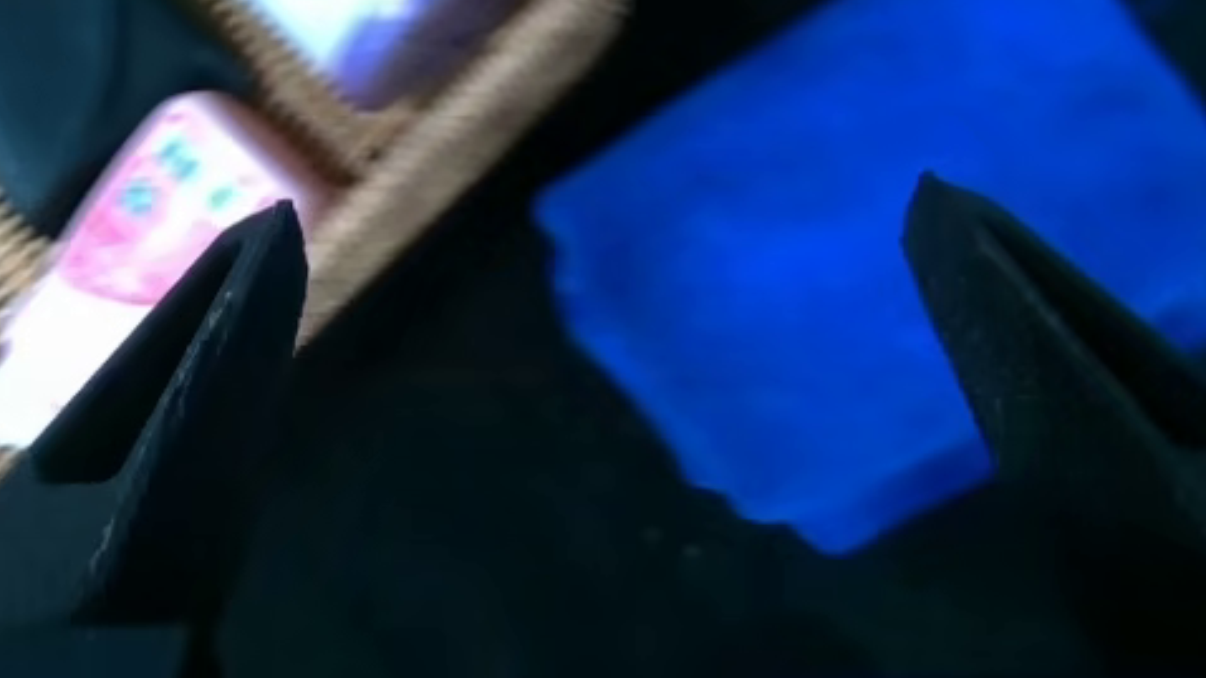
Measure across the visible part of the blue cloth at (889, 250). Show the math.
Actual size ≈ 15.4 cm
Edge pixels: (638, 404), (1176, 76)
Size in the image = sqrt((1176 - 638)^2 + (404 - 76)^2) = 630 px
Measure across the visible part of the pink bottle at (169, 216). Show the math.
Actual size ≈ 9.7 cm
Edge pixels: (3, 344), (273, 137)
Size in the image = sqrt((273 - 3)^2 + (344 - 137)^2) = 340 px
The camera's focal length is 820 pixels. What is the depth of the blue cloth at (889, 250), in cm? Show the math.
Depth = focal length * actual size / size in the image = 820 * 15.4 / 630 = 20.0 cm
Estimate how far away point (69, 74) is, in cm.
21.4
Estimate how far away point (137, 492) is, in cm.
7.2
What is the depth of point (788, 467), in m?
0.199
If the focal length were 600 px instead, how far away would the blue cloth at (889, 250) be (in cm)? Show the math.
Depth = focal length * actual size / size in the image = 600 * 15.4 / 630 = 14.7 cm
